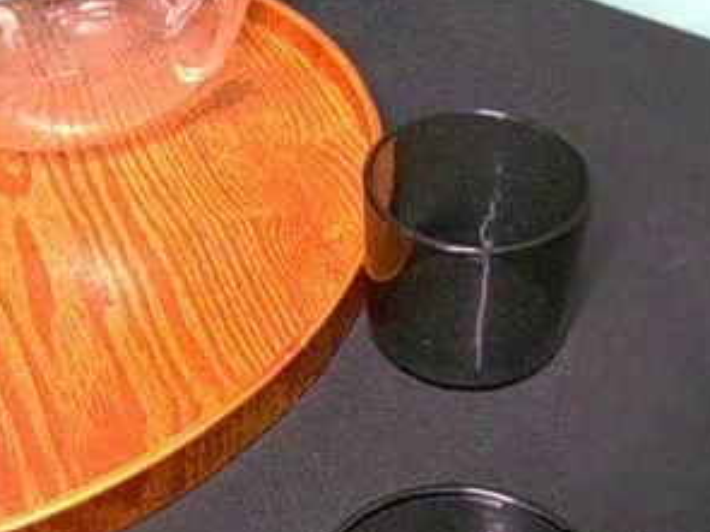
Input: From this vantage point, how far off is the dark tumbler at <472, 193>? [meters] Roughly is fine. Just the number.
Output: 0.31
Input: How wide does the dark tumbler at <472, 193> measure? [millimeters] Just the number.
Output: 61
